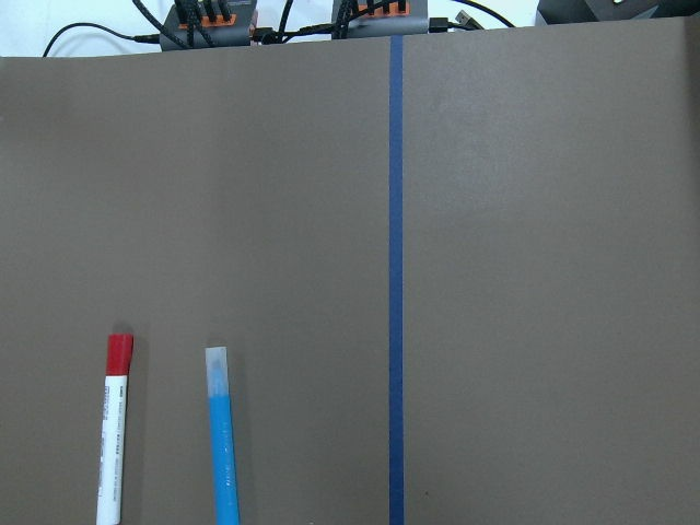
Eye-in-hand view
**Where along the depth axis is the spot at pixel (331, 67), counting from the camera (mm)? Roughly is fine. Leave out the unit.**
406

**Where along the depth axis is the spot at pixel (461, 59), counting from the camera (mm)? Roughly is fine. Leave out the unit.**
395

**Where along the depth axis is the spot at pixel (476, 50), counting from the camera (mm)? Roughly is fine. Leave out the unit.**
394

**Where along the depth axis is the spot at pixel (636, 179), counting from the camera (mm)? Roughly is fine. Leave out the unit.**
366

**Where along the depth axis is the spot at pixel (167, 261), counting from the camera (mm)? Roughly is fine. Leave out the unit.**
397

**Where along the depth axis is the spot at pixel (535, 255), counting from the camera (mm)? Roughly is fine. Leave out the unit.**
366

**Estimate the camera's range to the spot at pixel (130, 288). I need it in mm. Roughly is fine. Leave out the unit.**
397

